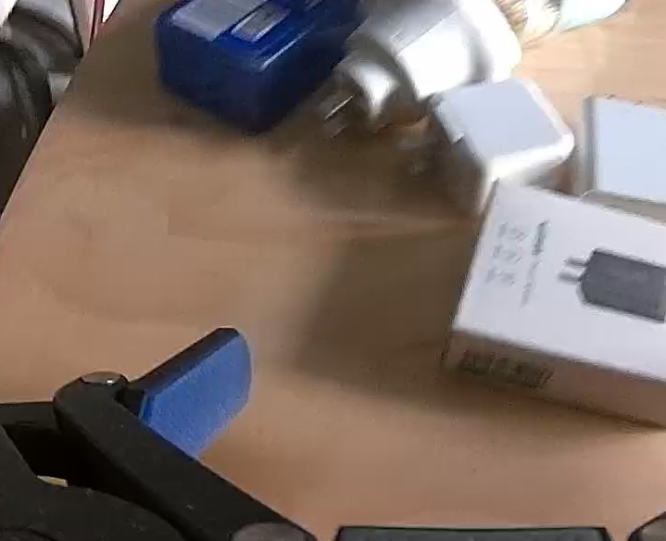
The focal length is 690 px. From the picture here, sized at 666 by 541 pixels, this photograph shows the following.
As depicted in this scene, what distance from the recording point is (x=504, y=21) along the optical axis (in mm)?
243

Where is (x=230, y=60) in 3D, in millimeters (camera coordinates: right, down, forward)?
(-39, -73, 239)

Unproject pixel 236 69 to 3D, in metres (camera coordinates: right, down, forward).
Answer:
(-0.036, -0.070, 0.239)

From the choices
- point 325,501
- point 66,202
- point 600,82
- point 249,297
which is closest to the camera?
point 325,501

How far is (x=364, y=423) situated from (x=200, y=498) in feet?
0.396

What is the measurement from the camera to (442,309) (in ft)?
0.700

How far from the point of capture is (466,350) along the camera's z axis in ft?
0.611

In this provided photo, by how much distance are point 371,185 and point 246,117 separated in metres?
0.054

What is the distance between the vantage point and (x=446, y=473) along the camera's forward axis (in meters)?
0.183

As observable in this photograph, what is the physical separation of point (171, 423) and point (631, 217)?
15.2 centimetres

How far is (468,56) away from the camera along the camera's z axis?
0.233 metres

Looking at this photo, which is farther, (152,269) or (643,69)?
(643,69)

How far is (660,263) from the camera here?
18.9 cm

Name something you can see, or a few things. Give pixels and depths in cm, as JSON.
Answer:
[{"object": "wooden table", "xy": [257, 211], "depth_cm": 23.7}, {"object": "white charger box", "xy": [585, 302], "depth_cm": 18.3}]

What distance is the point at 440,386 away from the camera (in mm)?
198

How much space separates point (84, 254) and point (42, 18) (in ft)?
2.706

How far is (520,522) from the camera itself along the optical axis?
6.83 inches

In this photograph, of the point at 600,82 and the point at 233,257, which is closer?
the point at 233,257
